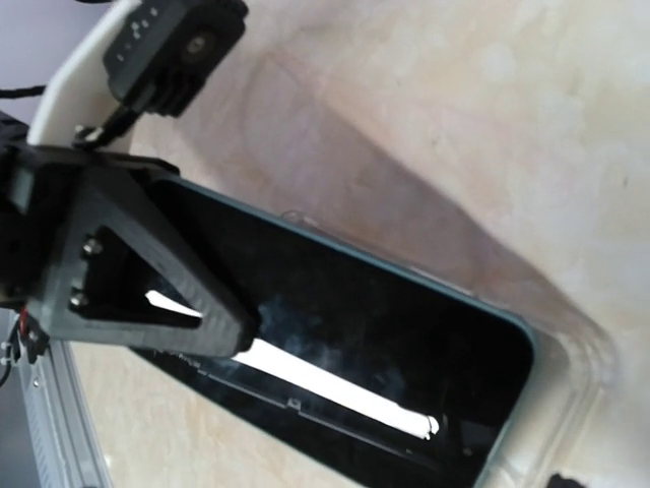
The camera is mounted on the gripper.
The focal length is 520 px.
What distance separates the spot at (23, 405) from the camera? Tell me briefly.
Maybe 49cm.

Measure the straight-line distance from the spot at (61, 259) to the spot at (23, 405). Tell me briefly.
Roughly 42cm in a straight line.

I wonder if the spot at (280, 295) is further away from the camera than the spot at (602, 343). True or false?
true

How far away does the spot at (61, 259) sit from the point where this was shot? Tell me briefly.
Looks like 18cm.

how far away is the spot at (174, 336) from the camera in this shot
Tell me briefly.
It's roughly 17cm from the lens.

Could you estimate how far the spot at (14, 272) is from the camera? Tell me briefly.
It's about 17cm away.

